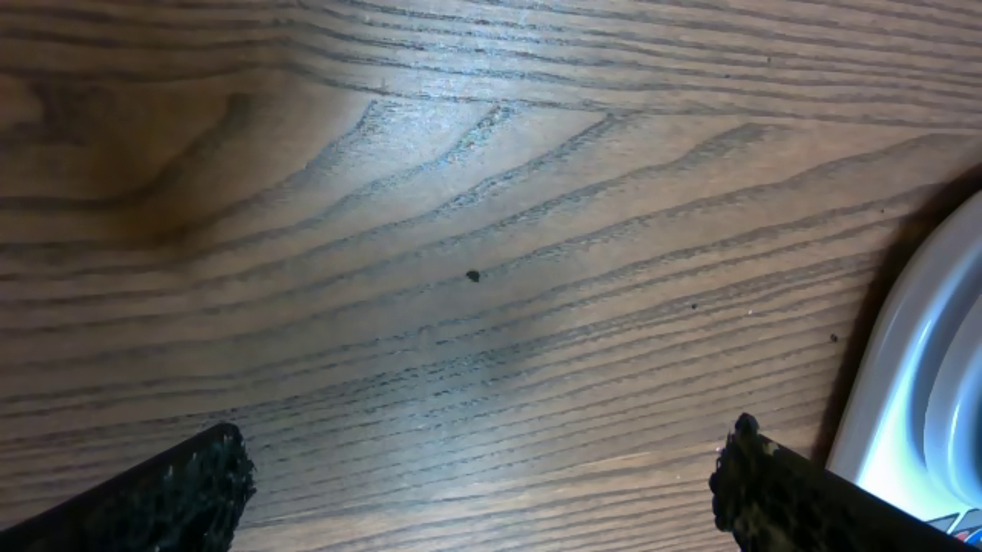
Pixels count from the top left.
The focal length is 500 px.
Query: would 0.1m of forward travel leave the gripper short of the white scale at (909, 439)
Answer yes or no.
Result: no
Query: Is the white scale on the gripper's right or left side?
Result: right
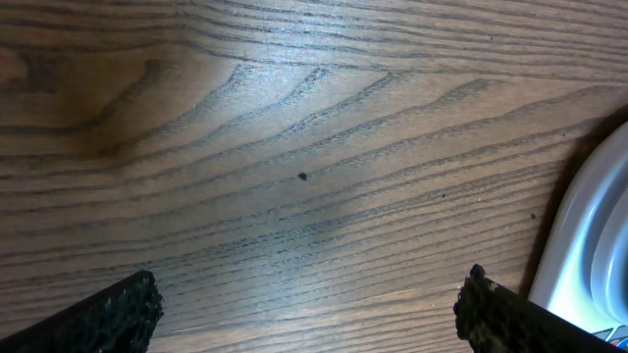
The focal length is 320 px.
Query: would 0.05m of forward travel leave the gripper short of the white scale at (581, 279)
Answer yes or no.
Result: yes
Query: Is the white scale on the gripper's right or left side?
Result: right
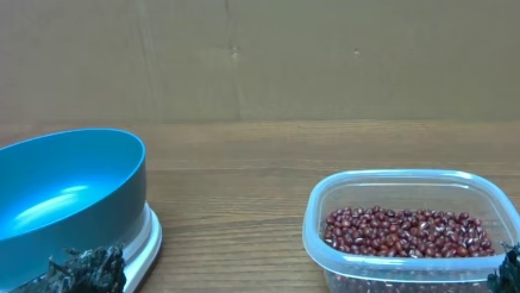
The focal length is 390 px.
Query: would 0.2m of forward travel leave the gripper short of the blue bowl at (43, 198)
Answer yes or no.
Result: yes
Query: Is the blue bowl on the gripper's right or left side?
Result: left
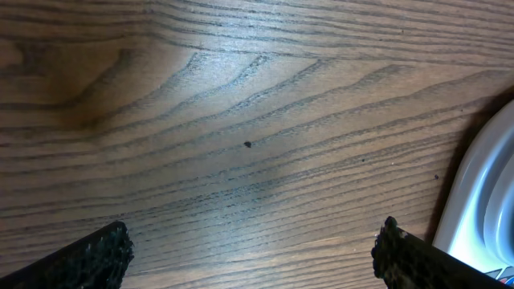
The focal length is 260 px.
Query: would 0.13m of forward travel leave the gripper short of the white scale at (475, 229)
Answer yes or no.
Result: no
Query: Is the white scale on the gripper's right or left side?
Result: right
